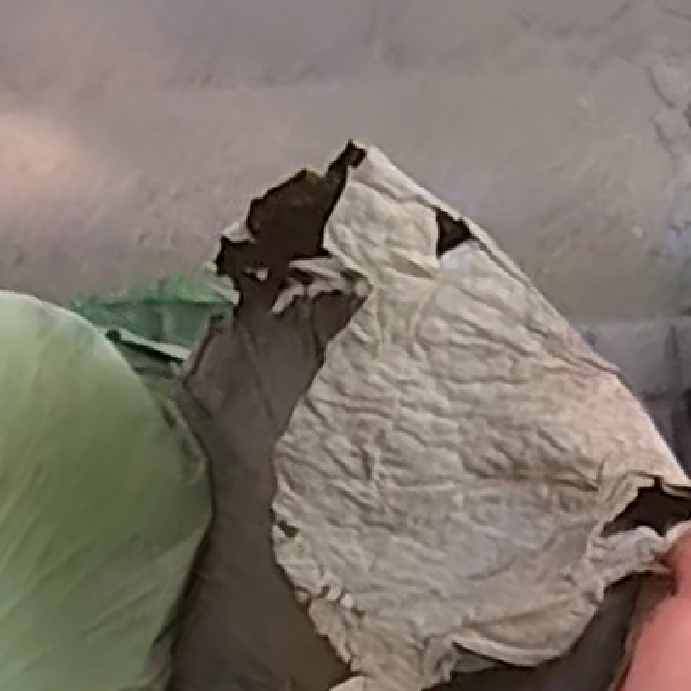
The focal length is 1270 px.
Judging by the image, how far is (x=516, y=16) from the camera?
3.022 ft

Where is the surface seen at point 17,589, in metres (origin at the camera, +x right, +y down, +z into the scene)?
(-0.158, 0.118, 0.610)

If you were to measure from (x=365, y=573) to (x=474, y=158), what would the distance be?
1.285 ft

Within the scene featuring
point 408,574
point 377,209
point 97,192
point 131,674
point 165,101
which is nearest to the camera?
point 377,209

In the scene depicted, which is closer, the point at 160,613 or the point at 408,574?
the point at 408,574

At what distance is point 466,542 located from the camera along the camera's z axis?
1.474 ft

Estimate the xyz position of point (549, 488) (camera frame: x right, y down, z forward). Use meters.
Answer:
(0.071, 0.050, 0.446)

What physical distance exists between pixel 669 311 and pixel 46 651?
0.41 meters

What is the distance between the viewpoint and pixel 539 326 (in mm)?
432

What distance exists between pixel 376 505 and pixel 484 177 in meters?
0.38

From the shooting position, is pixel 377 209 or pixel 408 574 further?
pixel 408 574

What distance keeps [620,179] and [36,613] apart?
0.43 meters

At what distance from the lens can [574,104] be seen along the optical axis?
84.1cm

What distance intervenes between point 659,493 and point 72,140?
506 millimetres

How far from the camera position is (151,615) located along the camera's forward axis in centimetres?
60.8

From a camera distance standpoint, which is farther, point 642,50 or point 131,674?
point 642,50

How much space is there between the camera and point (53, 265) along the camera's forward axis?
765 mm

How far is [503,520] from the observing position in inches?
17.67

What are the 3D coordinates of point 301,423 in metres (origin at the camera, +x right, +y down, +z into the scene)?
(-0.015, 0.026, 0.421)

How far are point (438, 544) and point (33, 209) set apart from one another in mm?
429

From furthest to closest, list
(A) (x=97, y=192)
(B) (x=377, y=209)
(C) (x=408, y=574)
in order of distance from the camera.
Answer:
1. (A) (x=97, y=192)
2. (C) (x=408, y=574)
3. (B) (x=377, y=209)

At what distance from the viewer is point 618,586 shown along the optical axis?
0.46 metres

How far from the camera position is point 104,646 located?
610mm
